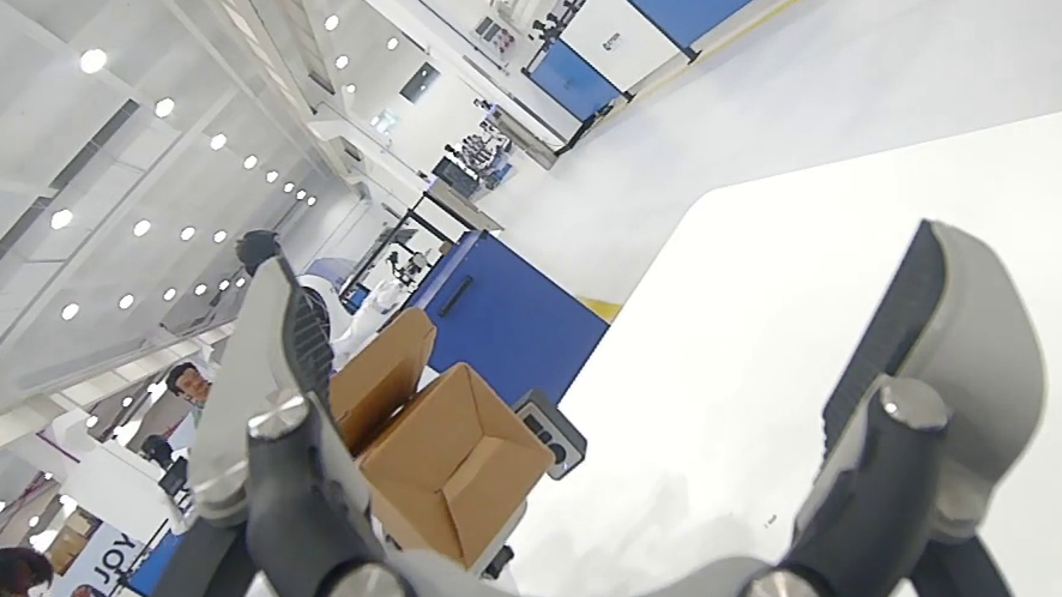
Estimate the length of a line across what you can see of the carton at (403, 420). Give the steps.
Actual size ≈ 12.1 cm
Opposite edges: (350, 362), (501, 528)
Size in the image = sqrt((501 - 350)^2 + (528 - 362)^2) = 224 px
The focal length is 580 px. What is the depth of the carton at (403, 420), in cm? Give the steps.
Depth = focal length * actual size / size in the image = 580 * 12.1 / 224 = 31.3 cm
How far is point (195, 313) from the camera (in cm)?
636.3
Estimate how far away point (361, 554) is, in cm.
6.5
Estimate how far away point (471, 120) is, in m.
6.179
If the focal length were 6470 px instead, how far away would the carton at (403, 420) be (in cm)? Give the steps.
Depth = focal length * actual size / size in the image = 6470 * 12.1 / 224 = 349.5 cm
